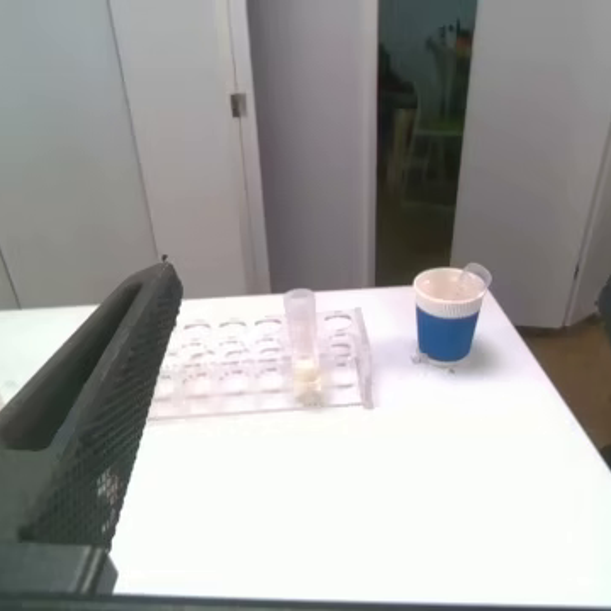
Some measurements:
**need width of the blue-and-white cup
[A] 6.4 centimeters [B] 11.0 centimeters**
A

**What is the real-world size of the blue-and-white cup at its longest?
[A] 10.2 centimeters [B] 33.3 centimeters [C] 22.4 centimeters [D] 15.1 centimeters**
A

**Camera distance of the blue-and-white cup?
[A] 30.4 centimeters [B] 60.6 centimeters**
B

